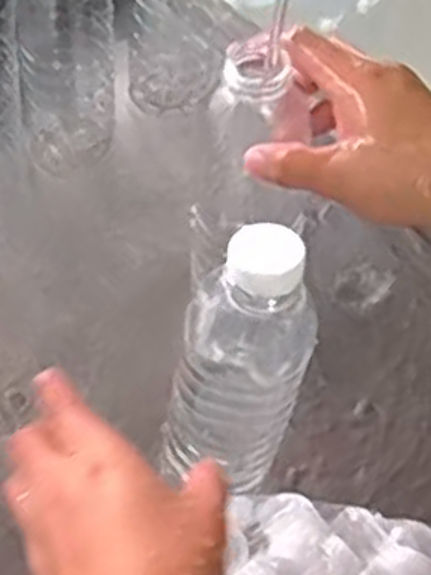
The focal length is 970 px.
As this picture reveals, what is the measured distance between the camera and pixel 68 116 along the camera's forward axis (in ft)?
2.324

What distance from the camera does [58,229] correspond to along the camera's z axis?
67.2cm

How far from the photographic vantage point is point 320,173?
0.452 m

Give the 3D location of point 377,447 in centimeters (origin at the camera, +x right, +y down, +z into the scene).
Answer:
(9.7, 9.6, 58.5)

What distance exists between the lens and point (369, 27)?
116.3 centimetres

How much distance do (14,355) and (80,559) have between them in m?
0.258

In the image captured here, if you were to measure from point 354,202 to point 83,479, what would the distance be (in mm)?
180

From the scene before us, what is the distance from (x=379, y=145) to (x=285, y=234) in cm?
7.3

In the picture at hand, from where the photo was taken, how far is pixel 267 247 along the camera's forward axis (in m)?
0.395

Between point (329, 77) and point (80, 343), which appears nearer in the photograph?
point (329, 77)

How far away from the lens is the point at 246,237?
39.8 cm

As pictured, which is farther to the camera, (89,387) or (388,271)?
(388,271)

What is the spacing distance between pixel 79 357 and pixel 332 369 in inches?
6.22

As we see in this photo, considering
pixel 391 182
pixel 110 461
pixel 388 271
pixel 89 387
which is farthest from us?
pixel 388 271

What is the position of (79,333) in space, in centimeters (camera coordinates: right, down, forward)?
(-8.7, 2.9, 60.9)

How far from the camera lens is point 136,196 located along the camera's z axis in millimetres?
681

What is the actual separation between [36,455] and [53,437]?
0.034 feet

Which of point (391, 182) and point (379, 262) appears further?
point (379, 262)

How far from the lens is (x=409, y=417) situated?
1.976 ft

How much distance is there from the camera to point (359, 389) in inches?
23.90

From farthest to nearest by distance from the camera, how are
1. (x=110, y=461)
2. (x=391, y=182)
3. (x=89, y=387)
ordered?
(x=89, y=387) → (x=391, y=182) → (x=110, y=461)

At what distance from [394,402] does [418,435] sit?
0.083 ft

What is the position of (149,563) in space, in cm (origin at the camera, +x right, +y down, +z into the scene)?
(-2.3, 9.9, 34.3)
